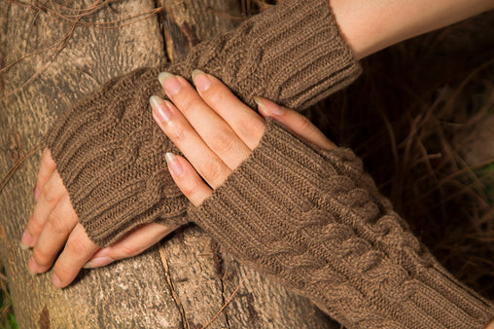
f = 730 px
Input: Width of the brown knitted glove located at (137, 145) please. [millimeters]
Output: 93
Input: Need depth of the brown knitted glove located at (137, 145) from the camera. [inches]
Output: 17.6
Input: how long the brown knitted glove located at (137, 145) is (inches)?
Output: 7.7
